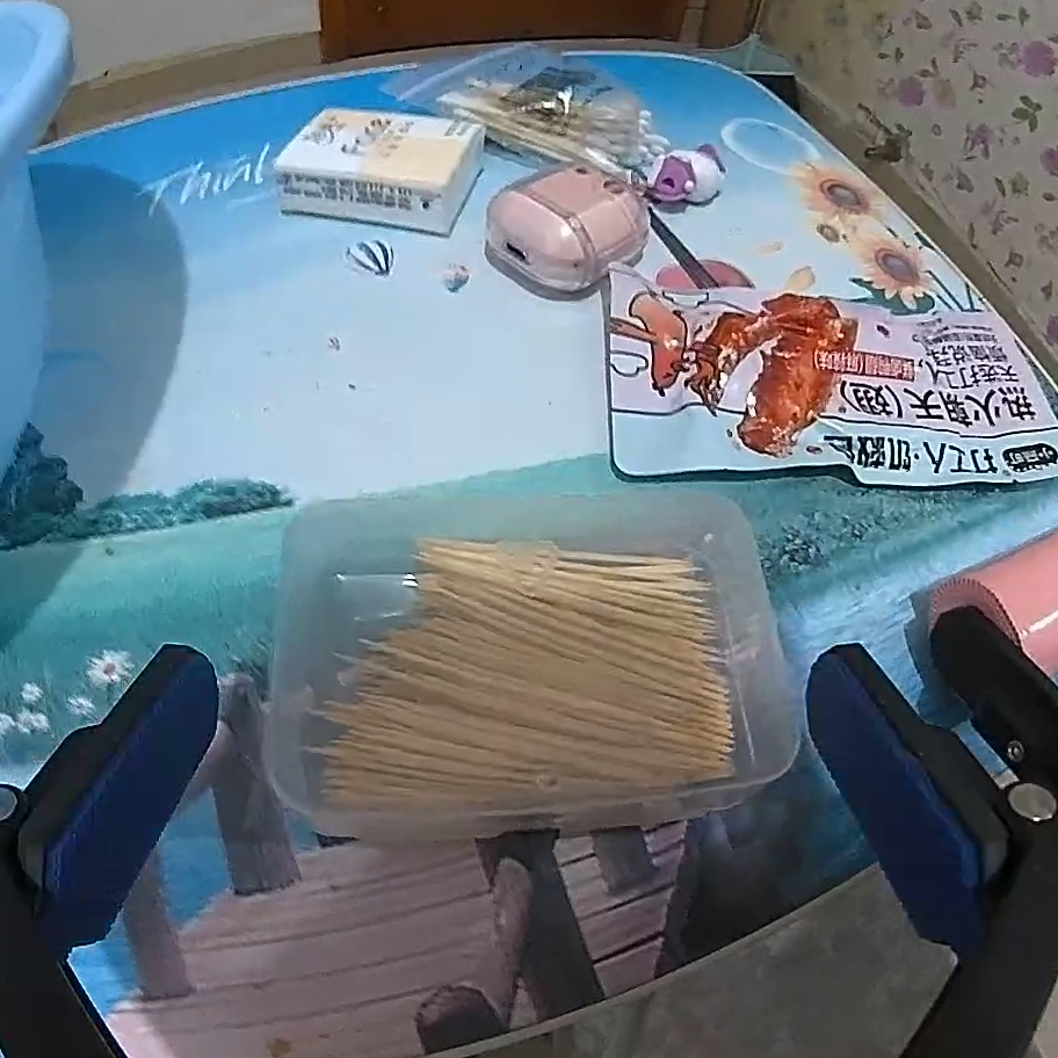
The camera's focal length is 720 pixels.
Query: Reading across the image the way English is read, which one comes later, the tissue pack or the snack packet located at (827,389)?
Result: The snack packet
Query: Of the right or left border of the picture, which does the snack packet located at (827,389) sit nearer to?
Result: Right
